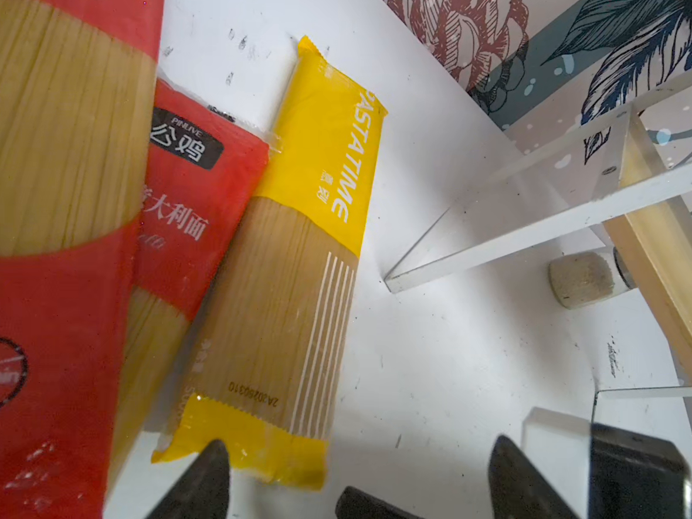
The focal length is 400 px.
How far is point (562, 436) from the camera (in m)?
0.124
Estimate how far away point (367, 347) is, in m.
0.270
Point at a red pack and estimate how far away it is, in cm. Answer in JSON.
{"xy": [209, 159], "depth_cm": 20.5}
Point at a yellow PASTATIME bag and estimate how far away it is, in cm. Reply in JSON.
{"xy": [264, 367], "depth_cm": 19.0}
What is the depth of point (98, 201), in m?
0.153
